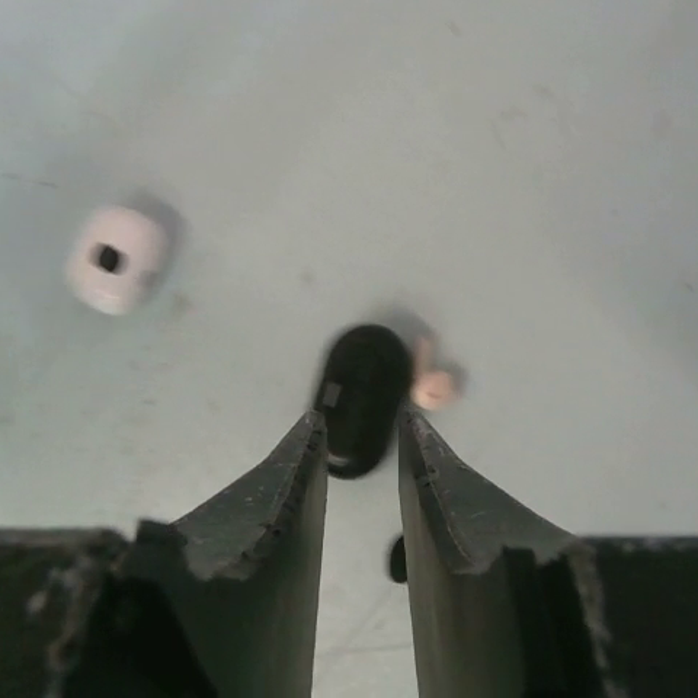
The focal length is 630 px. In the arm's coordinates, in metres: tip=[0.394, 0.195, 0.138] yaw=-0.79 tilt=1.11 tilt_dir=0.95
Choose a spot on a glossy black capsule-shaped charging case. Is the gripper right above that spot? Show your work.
Glossy black capsule-shaped charging case: pixel (368, 364)
Where the gripper would land: (457, 445)
Gap right in the picture ≈ -0.032 m
Gap up in the picture ≈ 0.033 m
Picture right, in the arm's axes = (cos(yaw), sin(yaw)) = (cos(-0.79), sin(-0.79)) = (0.704, -0.710)
Picture up, in the arm's axes = (-sin(yaw), cos(yaw)) = (0.710, 0.704)
Move = gap right × picture right + gap up × picture up = -0.032 × (0.704, -0.710) + 0.033 × (0.710, 0.704) = (0.001, 0.046) m
Goal = tip + move = (0.394, 0.195) + (0.001, 0.046) = (0.395, 0.241) m
Distance to move = √(0.001² + 0.046²) = 0.046 m
Lined up (within 0.02 m)? 0.046 ≥ 0.02, so no
